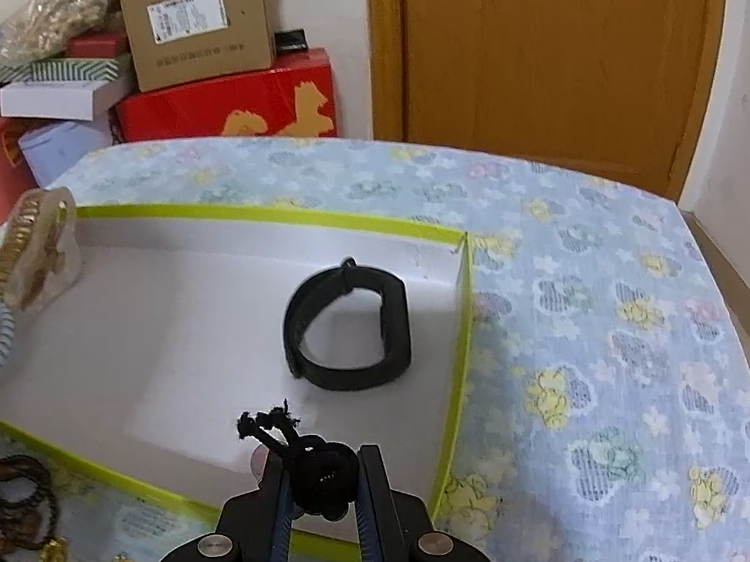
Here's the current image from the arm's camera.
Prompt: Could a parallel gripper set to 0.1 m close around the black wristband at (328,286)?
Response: Yes.

